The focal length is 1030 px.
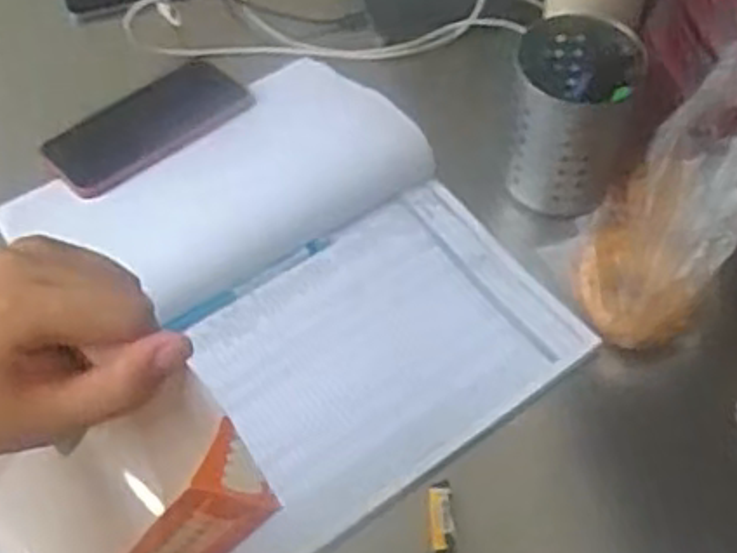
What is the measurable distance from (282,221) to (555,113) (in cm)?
21.5

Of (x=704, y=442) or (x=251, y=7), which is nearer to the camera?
(x=704, y=442)

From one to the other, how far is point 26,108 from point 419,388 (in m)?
1.37

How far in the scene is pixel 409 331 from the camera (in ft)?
2.42

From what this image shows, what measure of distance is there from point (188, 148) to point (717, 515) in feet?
1.55

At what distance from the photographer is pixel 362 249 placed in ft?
2.53

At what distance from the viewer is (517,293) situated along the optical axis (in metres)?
0.75

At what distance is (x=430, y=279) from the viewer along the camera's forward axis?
29.99 inches

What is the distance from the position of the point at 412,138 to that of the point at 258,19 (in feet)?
0.68

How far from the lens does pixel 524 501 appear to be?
2.161 feet

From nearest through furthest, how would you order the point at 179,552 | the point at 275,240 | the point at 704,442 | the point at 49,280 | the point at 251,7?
the point at 49,280
the point at 179,552
the point at 704,442
the point at 275,240
the point at 251,7

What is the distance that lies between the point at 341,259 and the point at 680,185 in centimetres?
24.8

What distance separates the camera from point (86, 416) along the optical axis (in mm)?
374

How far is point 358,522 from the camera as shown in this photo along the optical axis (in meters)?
0.65

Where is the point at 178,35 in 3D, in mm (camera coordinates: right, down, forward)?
(-166, -210, 905)

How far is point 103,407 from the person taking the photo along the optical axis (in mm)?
373

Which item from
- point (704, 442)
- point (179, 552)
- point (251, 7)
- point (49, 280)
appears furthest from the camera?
point (251, 7)

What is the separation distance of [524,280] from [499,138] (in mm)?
265

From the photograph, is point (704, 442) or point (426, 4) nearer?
point (704, 442)

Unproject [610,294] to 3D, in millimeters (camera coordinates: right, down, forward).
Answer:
(170, 13, 718)

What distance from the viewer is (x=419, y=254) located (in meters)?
0.77

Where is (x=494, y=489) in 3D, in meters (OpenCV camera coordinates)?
(0.082, 0.138, 0.663)
